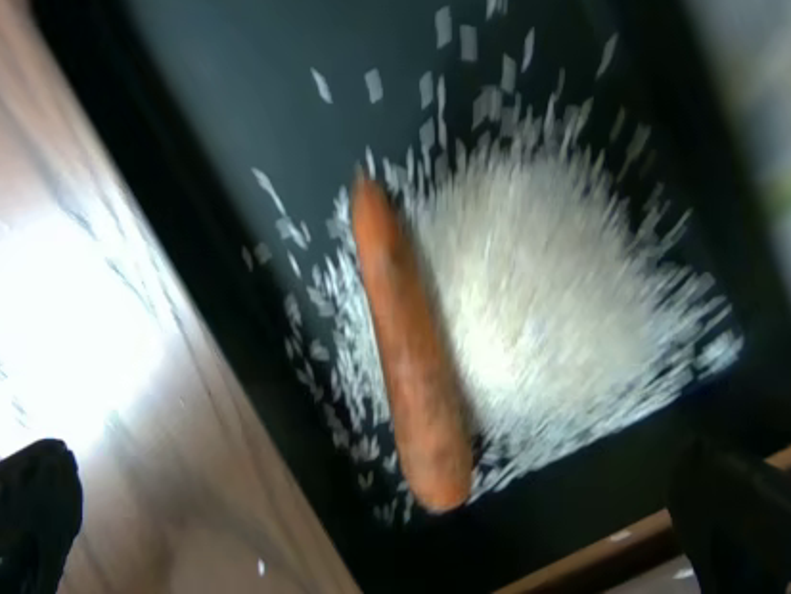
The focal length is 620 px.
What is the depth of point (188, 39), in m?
0.226
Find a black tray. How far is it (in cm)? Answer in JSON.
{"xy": [196, 2], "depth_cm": 22.4}
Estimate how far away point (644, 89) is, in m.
0.235
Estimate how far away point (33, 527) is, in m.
0.086
